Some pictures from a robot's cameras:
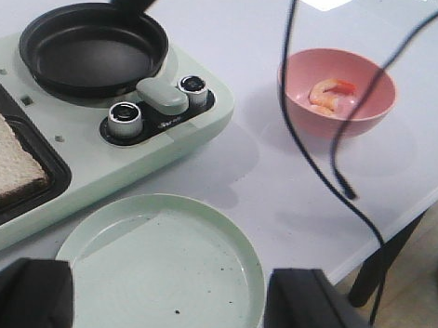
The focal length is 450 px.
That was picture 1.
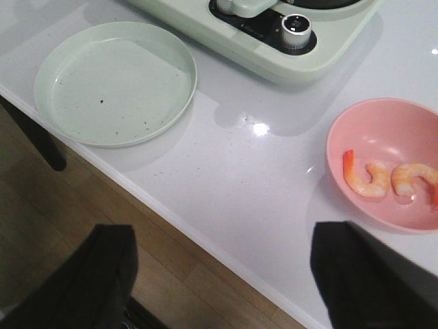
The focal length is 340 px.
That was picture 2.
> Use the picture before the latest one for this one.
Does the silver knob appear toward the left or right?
Left
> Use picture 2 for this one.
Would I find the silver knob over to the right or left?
Right
